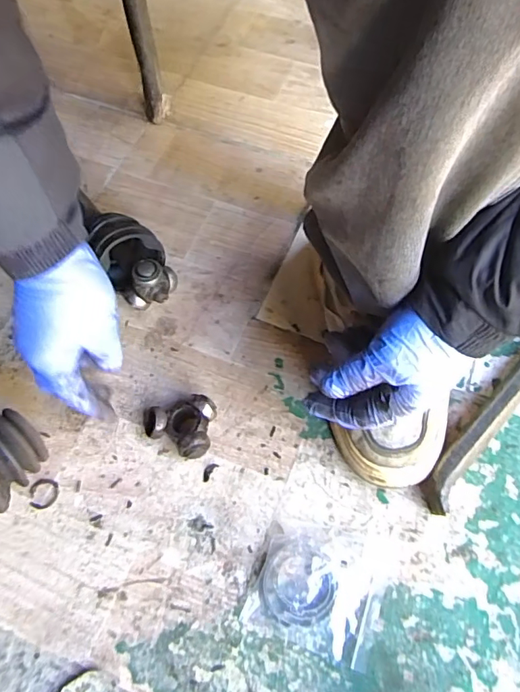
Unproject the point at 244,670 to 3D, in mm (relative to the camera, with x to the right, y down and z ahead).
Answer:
(-12, 263, 407)

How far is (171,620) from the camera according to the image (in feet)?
1.39

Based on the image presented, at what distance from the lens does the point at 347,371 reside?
370 millimetres

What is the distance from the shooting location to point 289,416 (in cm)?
50.7

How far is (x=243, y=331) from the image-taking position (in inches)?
21.70

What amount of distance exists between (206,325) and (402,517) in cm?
27.6

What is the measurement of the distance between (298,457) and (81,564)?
0.712 ft

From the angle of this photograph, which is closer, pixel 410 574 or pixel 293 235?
pixel 410 574

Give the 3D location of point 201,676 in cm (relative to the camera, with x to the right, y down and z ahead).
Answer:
(-4.7, 26.6, 40.6)

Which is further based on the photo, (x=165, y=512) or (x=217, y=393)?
(x=217, y=393)

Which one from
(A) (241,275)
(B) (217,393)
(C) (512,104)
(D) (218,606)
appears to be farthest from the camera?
(A) (241,275)

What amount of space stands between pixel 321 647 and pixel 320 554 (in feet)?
0.23

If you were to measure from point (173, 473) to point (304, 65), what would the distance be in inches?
27.05

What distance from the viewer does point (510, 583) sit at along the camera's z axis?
17.11 inches

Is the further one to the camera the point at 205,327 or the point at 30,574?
the point at 205,327

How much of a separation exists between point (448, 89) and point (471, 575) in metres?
0.40

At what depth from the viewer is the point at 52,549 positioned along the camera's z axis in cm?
45.2

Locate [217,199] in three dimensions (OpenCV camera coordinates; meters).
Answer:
(-0.055, -0.190, 0.652)

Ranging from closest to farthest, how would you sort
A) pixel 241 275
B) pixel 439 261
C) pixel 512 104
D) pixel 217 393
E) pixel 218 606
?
pixel 512 104
pixel 439 261
pixel 218 606
pixel 217 393
pixel 241 275

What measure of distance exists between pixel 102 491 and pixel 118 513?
27 millimetres

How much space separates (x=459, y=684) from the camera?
1.318 feet

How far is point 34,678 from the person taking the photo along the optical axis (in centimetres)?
40.9

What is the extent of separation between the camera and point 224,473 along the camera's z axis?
1.578 ft
